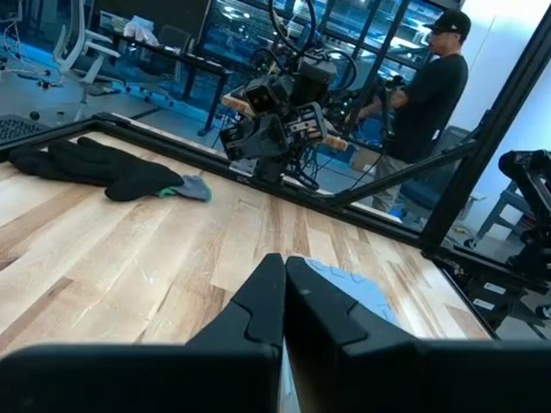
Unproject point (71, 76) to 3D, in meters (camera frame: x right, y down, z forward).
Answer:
(-1.936, -1.237, 3.397)

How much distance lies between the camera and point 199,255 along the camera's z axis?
43.9cm

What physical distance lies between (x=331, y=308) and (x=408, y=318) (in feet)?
1.498

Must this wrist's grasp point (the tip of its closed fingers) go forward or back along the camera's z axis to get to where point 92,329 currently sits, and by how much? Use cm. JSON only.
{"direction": "forward", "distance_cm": 17.1}

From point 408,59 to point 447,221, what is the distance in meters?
2.920

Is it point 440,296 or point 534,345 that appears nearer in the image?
point 534,345

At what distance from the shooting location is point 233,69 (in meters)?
3.592

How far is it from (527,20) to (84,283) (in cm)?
421.7

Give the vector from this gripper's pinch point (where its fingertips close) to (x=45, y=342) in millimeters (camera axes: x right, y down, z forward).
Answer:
(-170, 78, 146)

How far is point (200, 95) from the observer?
3714mm

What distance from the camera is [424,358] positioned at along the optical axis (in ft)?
0.122

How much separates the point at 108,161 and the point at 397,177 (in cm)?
52.4

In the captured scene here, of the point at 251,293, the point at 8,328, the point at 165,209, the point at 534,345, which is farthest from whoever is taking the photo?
the point at 165,209

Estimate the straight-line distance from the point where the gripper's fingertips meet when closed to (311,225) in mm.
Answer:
550

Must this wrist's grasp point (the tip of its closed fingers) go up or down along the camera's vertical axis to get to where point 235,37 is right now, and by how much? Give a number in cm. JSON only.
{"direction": "up", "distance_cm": 161.8}

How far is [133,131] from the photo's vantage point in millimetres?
754

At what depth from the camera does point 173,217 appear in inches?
19.64

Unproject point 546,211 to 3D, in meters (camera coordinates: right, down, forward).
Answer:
(0.532, 0.010, 0.759)

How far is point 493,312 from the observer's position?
2.561 feet

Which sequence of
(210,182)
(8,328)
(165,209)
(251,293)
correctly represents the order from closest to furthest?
(251,293) < (8,328) < (165,209) < (210,182)

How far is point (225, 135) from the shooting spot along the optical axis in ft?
2.034

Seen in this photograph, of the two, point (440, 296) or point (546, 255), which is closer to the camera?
point (440, 296)

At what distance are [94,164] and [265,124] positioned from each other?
0.259 metres

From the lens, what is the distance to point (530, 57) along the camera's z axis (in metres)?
0.641

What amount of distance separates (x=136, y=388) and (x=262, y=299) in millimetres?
41

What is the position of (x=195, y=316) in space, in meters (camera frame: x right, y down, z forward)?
(-0.075, 0.102, 0.341)

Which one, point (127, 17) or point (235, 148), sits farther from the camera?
point (127, 17)
